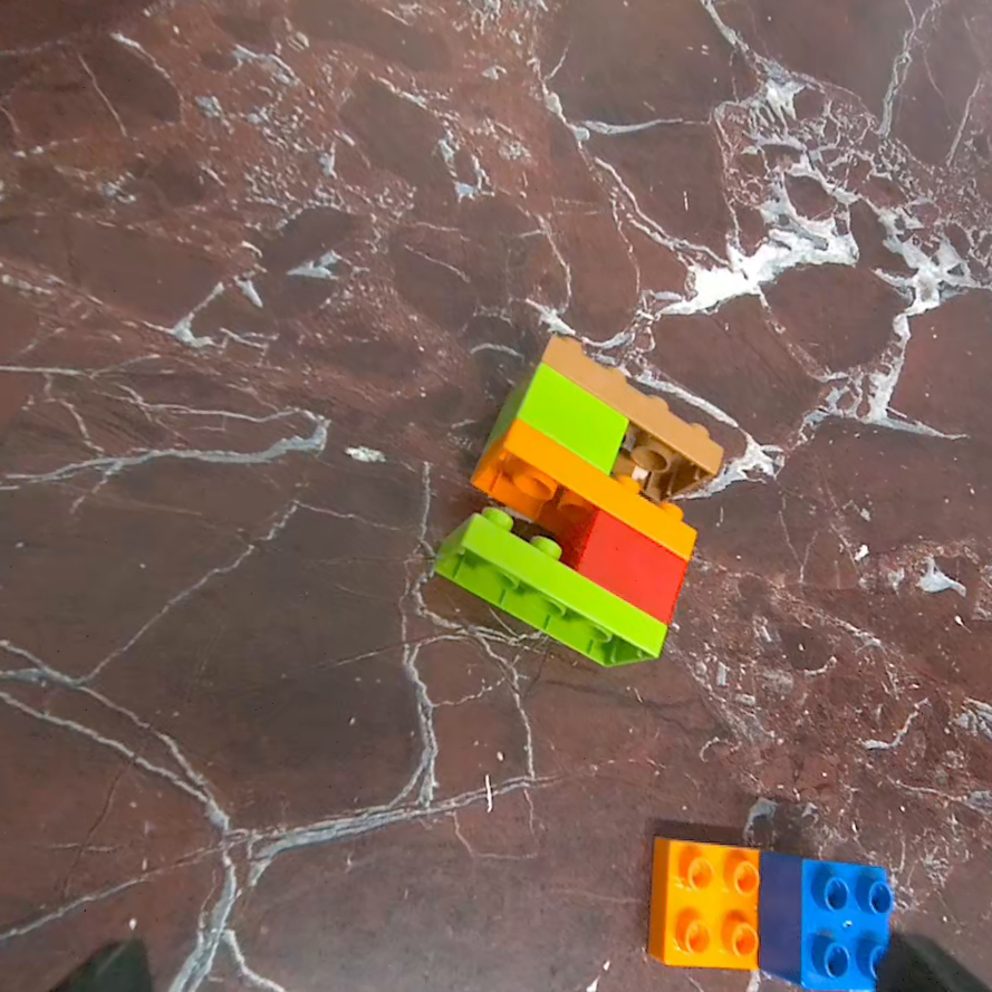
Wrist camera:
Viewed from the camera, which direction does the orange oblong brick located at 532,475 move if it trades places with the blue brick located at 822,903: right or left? right
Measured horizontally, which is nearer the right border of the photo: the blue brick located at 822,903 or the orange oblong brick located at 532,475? the blue brick
